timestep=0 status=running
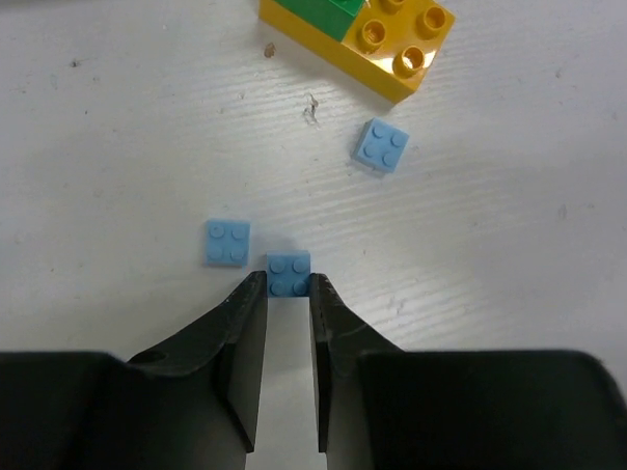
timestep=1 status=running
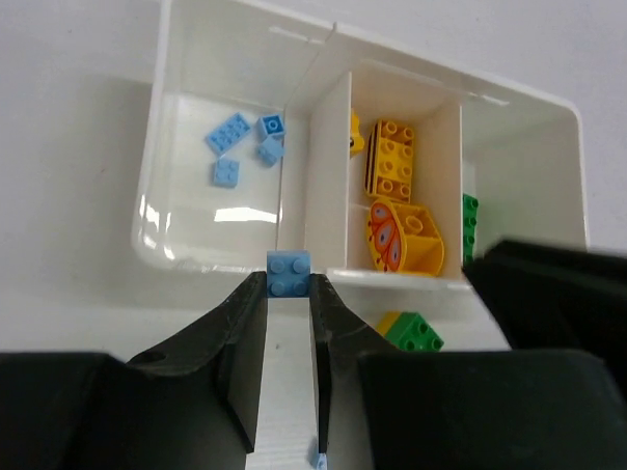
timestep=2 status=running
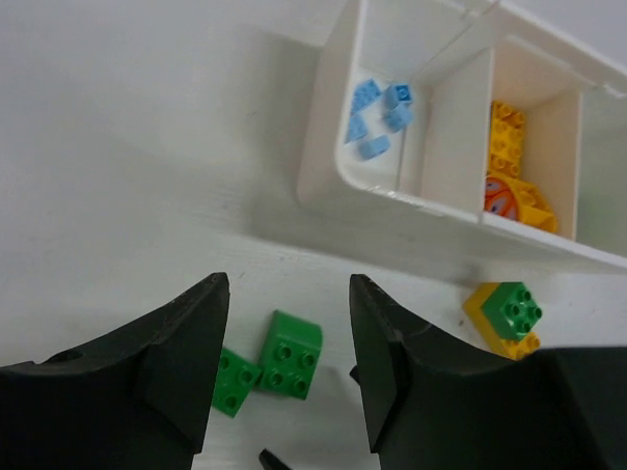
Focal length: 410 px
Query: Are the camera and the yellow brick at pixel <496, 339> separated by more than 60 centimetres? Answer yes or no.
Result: No.
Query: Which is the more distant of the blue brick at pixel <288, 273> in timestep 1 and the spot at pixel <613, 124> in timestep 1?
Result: It's the spot at pixel <613, 124> in timestep 1.
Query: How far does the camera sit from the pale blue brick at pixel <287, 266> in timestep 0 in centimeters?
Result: I'd estimate 15.4 centimetres.
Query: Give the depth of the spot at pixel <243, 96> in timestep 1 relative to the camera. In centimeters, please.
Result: Close to 28.3 centimetres.
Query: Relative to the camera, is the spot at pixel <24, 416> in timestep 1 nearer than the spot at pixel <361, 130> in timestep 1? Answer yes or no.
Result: Yes.
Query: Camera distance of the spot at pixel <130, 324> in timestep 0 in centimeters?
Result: 15.4 centimetres or so.
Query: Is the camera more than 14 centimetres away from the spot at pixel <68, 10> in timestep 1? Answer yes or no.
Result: Yes.
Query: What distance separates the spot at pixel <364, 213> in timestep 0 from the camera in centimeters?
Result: Depth: 16.6 centimetres.
